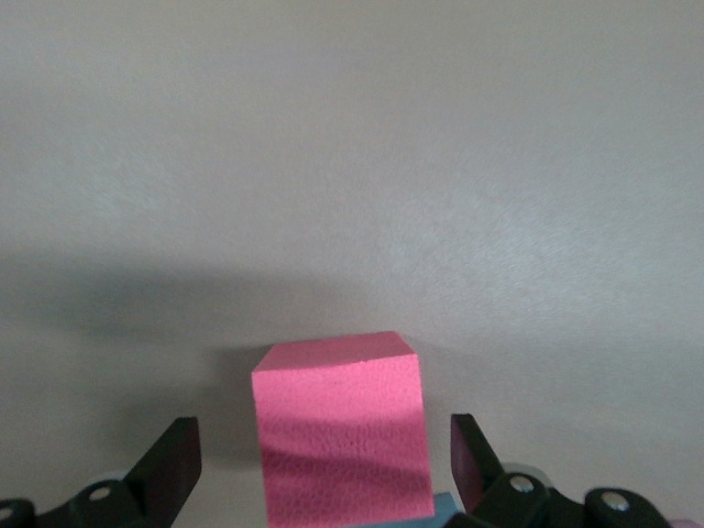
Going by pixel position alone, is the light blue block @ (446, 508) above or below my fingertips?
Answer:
below
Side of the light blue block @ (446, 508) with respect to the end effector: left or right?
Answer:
right
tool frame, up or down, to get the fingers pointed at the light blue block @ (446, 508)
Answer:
down
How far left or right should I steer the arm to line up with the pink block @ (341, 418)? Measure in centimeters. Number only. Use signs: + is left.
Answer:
-0.6
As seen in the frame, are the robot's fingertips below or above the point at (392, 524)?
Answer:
above
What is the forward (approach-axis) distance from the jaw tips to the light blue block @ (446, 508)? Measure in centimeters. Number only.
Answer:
3.8
